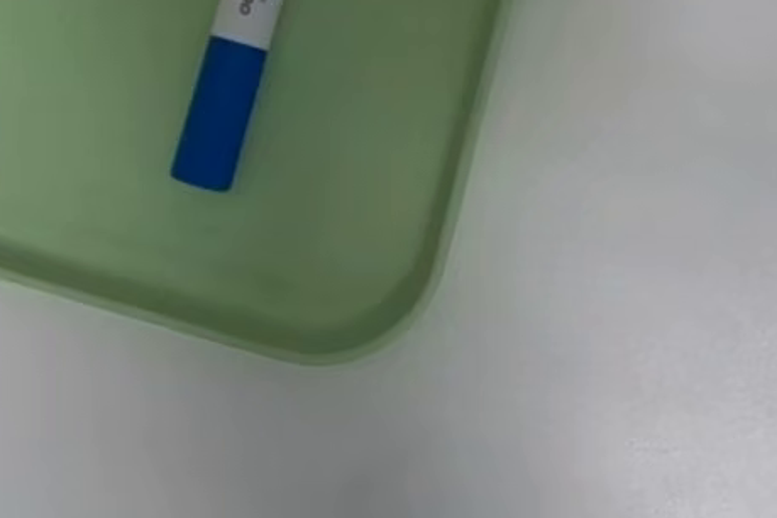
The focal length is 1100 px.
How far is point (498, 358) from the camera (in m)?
0.28
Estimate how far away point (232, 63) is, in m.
0.28
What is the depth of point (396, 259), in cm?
28.6
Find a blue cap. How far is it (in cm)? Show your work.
Pixel: (205, 161)
Opposite edges: (199, 187), (240, 42)
Size in pixels = sqrt((240 - 199)^2 + (187 - 42)^2) = 151 px
Physical size ≈ 3.8 cm
Depth = focal length * physical size / size in pixels = 1100 * 3.8 / 151 = 27.7 cm
